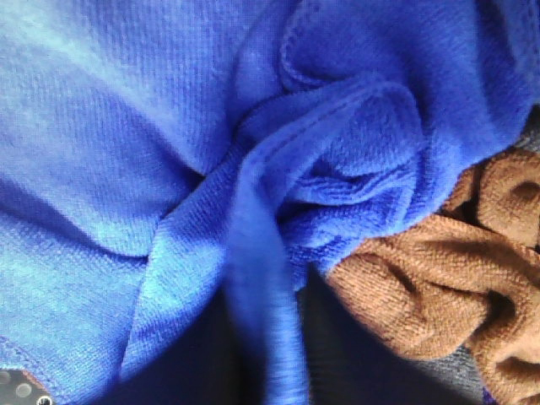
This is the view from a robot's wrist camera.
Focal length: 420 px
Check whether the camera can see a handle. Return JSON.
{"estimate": false}
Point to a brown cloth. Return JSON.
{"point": [422, 295]}
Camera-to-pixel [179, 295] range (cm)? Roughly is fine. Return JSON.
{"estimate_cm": 14}
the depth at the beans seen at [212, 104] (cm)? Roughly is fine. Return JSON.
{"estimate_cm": null}
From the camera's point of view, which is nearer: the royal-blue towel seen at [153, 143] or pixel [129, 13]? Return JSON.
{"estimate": "pixel [129, 13]"}
